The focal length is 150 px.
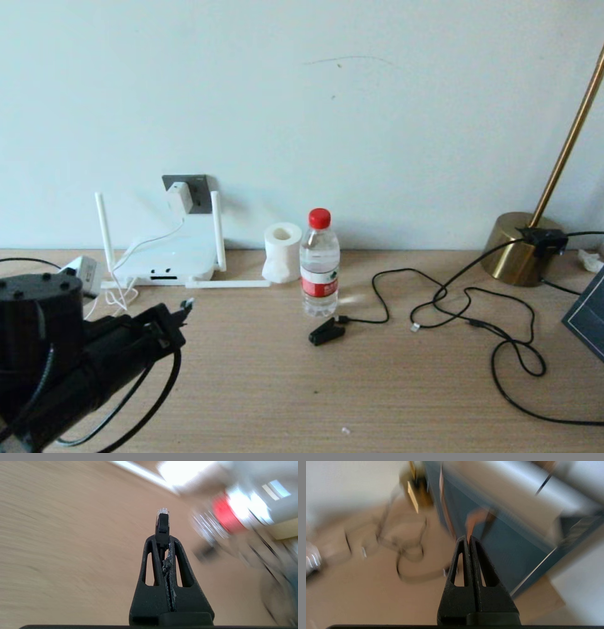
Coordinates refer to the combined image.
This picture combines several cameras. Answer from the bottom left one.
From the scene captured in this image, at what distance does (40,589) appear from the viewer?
16.6cm

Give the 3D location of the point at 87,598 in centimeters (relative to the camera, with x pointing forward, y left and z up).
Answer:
(18.6, 7.6, -6.4)

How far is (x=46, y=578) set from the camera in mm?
171

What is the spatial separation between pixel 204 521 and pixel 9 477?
32.4cm

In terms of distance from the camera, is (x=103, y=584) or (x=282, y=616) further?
(x=282, y=616)

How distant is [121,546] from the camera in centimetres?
22.4

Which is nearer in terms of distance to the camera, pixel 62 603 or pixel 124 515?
pixel 62 603

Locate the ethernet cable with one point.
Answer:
(269, 542)

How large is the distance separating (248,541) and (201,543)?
0.18 meters

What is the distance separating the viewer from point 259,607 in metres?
0.35

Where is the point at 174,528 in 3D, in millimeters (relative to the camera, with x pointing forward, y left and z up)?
(285, -48, 34)

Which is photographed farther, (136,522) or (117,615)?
(136,522)

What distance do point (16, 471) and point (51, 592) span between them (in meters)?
0.17

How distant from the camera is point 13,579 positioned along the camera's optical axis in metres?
0.16

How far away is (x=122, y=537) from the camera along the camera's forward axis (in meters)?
0.23

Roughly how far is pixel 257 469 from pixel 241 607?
0.869 ft

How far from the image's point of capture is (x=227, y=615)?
29.1cm

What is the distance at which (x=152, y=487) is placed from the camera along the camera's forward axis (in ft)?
1.01
